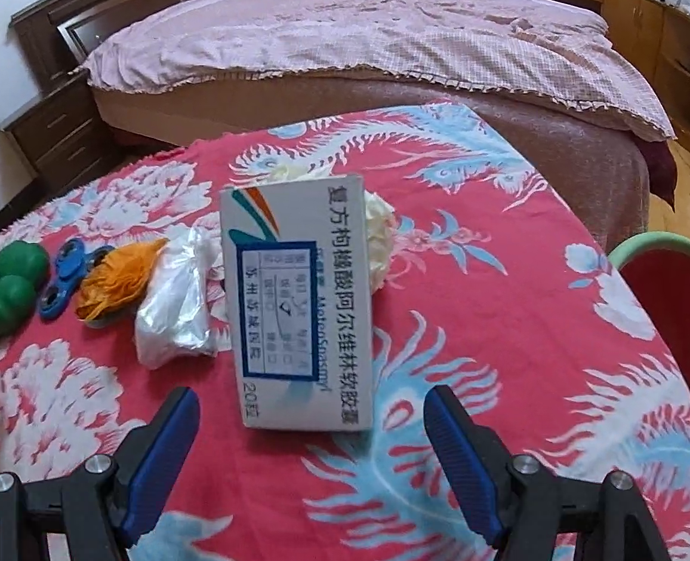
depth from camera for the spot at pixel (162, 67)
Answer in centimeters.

92.9 cm

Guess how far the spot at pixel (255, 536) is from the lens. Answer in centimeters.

11.1 cm

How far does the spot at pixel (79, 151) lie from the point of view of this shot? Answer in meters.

1.237 m

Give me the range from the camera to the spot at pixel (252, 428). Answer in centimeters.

13.9 cm

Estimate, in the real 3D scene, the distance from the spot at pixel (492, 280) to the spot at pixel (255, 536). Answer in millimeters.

160 mm

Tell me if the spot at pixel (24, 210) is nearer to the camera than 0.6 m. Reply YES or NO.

NO

